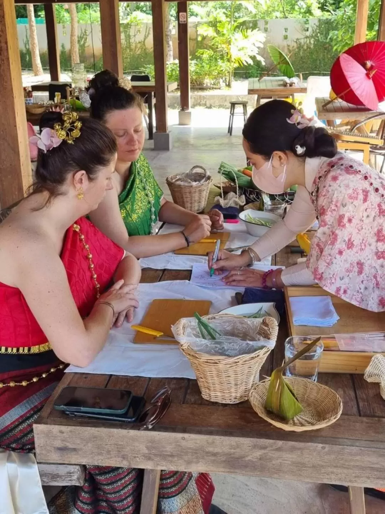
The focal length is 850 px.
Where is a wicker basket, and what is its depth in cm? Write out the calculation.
Position in the image: (229, 368)
Opposite edges: (199, 386), (277, 333)
Size in pixels = sqrt((277 - 199)**2 + (386 - 333)**2) = 94 px
Actual size ~ 18.6 cm
Distance from the camera = focal length * actual size / size in pixels = 850 * 18.6 / 94 = 168.2 cm
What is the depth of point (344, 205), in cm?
206.7
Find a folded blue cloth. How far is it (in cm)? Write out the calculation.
Position in the image: (313, 311)
Opposite edges: (290, 306), (339, 316)
Size in pixels = sqrt((339 - 290)**2 + (316 - 306)**2) = 50 px
Actual size ~ 11.7 cm
Distance from the camera = focal length * actual size / size in pixels = 850 * 11.7 / 50 = 198.9 cm
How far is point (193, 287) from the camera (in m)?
2.281
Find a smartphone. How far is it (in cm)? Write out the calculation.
Position in the image: (122, 419)
Opposite edges: (64, 413), (143, 407)
Size in pixels = sqrt((143 - 64)**2 + (413 - 407)**2) = 79 px
Actual size ~ 15.9 cm
Distance from the camera = focal length * actual size / size in pixels = 850 * 15.9 / 79 = 171.1 cm
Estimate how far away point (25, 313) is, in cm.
197.2
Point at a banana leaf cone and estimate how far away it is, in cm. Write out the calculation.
Position in the image: (283, 391)
Opposite edges: (277, 415), (314, 339)
Size in pixels = sqrt((314 - 277)**2 + (415 - 339)**2) = 85 px
Actual size ~ 16.3 cm
Distance from the camera = focal length * actual size / size in pixels = 850 * 16.3 / 85 = 163.0 cm
